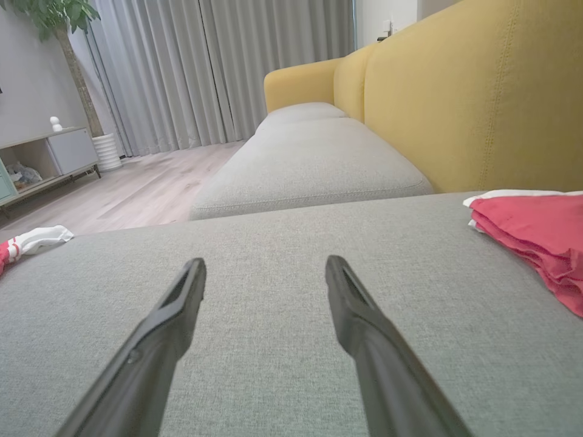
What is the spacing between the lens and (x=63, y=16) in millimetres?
2662

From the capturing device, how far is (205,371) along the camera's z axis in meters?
0.201

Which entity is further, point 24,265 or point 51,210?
point 51,210

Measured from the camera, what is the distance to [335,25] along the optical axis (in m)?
3.340

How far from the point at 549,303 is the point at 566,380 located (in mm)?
71

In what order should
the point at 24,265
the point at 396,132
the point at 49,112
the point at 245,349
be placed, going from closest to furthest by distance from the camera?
the point at 245,349, the point at 24,265, the point at 396,132, the point at 49,112

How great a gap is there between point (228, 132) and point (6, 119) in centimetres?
217.0

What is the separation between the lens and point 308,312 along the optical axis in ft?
0.799

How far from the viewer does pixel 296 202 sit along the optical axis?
2.108ft

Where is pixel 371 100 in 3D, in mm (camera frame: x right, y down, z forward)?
(357, -531, 1436)

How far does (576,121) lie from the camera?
0.539 metres

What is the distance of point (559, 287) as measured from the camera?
24.3 cm

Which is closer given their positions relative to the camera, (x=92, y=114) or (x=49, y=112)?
(x=49, y=112)

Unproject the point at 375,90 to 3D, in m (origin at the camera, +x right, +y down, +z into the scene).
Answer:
(0.348, -0.536, 1.334)

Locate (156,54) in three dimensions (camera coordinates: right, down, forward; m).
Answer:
(-1.549, -1.893, 3.425)

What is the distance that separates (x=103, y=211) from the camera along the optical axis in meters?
1.840

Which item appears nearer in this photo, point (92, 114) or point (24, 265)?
point (24, 265)

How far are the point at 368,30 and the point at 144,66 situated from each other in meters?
2.500

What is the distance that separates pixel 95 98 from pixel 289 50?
2.315m

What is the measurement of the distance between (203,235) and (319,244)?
0.542ft

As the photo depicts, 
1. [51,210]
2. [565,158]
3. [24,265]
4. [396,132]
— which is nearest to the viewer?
[24,265]

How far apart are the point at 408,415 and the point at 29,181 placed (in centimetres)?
305.6

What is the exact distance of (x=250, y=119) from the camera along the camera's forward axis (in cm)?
368.8
